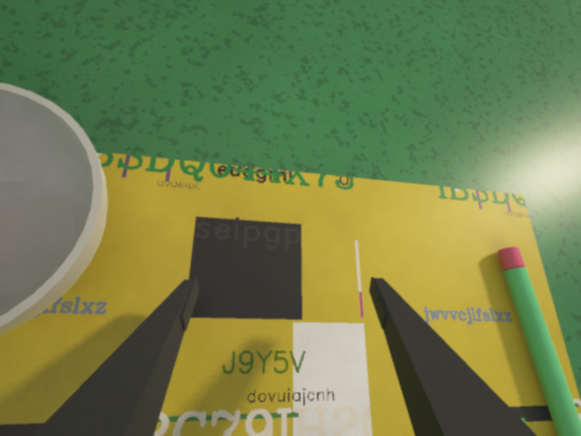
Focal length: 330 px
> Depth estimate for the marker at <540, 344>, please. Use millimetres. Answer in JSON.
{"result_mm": 175}
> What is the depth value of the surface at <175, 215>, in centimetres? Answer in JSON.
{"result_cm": 17}
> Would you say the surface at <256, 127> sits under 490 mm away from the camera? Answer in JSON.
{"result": true}
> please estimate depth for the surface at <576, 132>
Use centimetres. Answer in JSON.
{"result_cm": 26}
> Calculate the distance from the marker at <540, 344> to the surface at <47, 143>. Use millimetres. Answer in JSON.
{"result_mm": 266}
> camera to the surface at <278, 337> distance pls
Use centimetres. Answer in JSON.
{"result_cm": 16}
